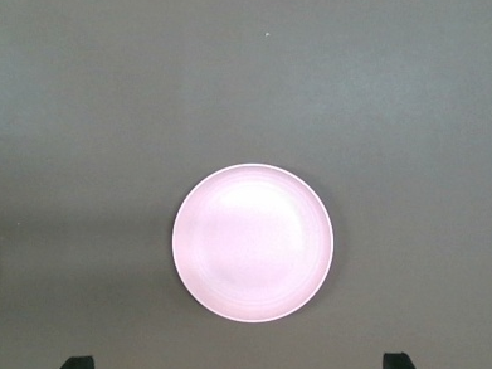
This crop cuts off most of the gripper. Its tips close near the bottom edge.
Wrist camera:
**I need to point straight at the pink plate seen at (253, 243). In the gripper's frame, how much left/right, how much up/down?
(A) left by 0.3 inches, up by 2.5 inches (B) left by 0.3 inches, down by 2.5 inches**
B

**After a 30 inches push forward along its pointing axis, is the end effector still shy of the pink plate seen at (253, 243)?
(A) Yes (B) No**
B

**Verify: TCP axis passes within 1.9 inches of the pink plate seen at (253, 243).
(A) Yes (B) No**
B

